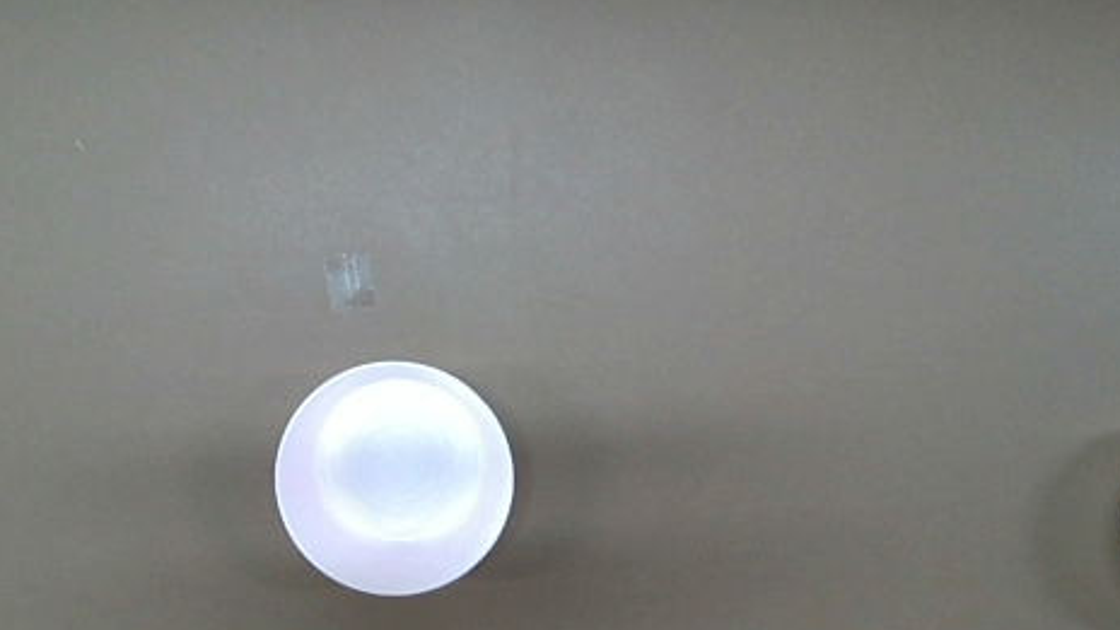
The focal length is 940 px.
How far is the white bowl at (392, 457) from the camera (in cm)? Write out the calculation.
Actual size ~ 12.1 cm
Opposite edges: (276, 479), (512, 479)
Size in the image = 512 - 276 = 236 px
Depth = focal length * actual size / size in the image = 940 * 12.1 / 236 = 48.2 cm
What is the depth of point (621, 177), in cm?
50.7
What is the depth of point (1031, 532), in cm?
52.3
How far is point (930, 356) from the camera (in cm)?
51.6
